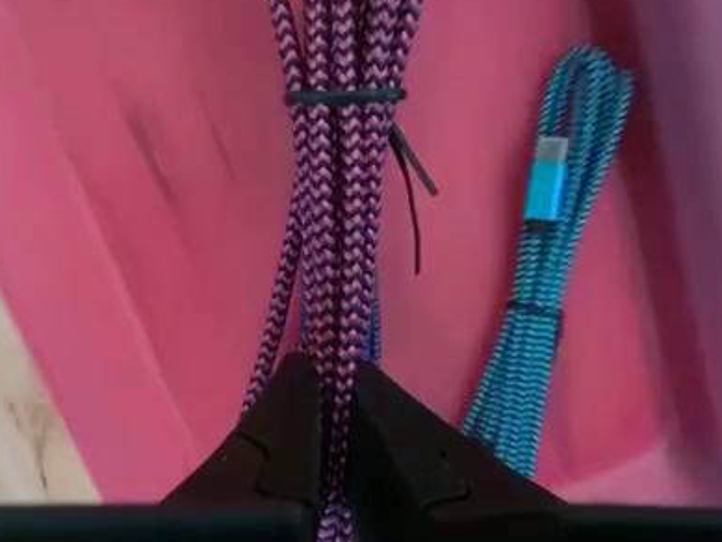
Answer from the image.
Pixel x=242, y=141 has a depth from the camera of 18 cm.
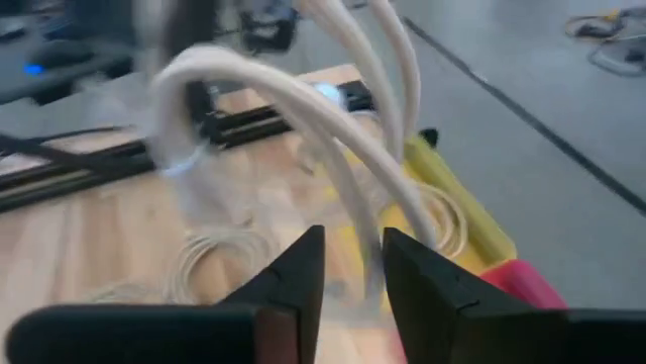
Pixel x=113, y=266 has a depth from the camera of 48 cm.
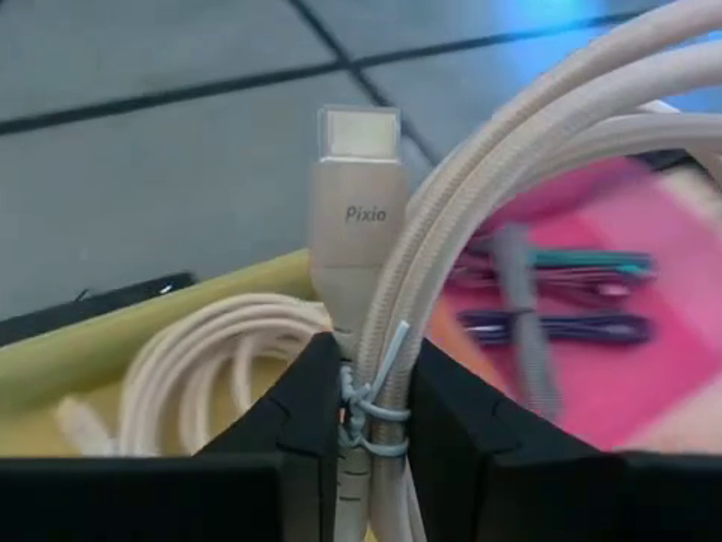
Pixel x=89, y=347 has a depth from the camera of 27 cm.
